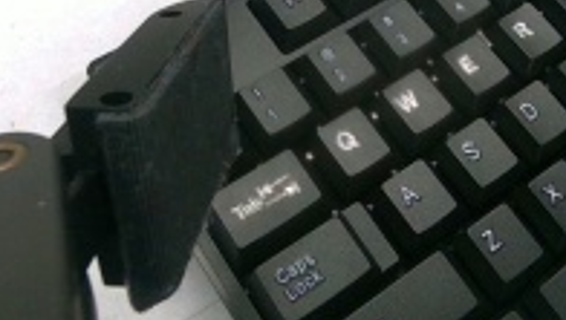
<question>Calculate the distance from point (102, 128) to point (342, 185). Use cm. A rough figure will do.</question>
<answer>7 cm</answer>
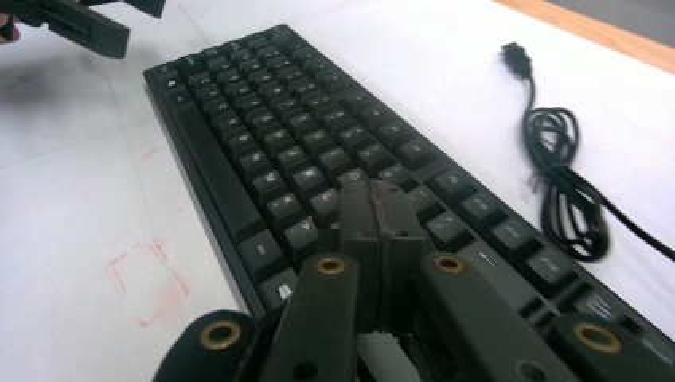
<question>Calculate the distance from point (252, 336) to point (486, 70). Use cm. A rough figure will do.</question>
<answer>29 cm</answer>
